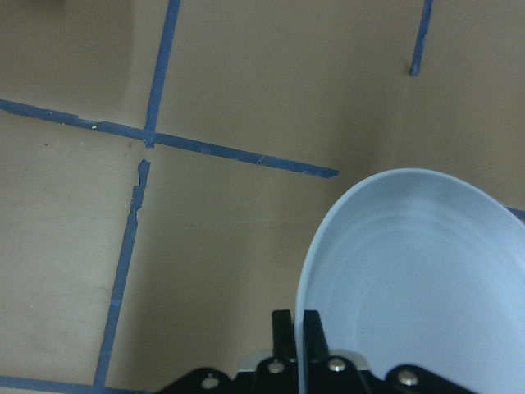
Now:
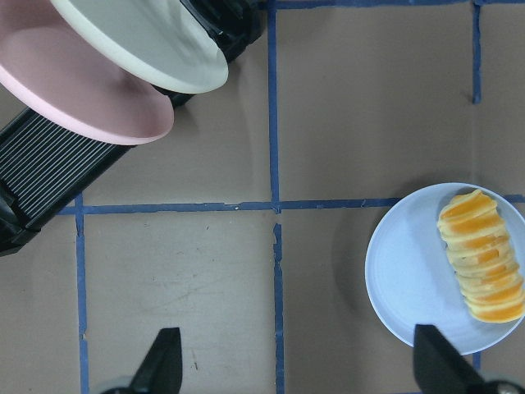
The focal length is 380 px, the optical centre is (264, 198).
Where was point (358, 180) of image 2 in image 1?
[261, 131]
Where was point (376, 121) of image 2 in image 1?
[296, 64]
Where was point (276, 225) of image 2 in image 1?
[144, 162]
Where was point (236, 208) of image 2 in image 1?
[93, 127]
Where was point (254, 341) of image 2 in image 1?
[79, 309]
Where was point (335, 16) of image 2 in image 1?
out of view
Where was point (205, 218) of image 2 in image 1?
[46, 131]
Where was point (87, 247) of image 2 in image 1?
out of view
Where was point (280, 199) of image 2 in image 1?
[157, 130]
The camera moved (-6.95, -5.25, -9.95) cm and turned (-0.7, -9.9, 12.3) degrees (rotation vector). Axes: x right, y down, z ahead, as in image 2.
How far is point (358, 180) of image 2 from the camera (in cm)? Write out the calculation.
Match in image 1: (261, 131)
Lens distortion: small
With the camera's turn undone = (261, 131) rotated by (0.7, 9.9, -12.3) degrees = (312, 121)
Parallax in y = 121 - 180 = -59 px
Pixels from centre = 121 - 198 = -77 px
Depth = (focal length * move down - pixels from centre * move ahead) / parallax = (380 * (-5.25) - (-77) * (-9.95)) / (-59) = (-1995 - 766.15) / (-59) = -2761.15 / (-59) = 46.8 cm
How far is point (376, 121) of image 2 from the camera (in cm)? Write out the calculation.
Match in image 1: (296, 64)
Lens distortion: small
With the camera's turn undone = (296, 64) rotated by (0.7, 9.9, -12.3) degrees = (332, 45)
Parallax in y = 45 - 121 = -76 px
Pixels from centre = 45 - 198 = -153 px
Depth = (focal length * move down - pixels from centre * move ahead) / parallax = (380 * (-5.25) - (-153) * (-9.95)) / (-76) = (-1995 - 1522.35) / (-76) = -3517.35 / (-76) = 46.3 cm
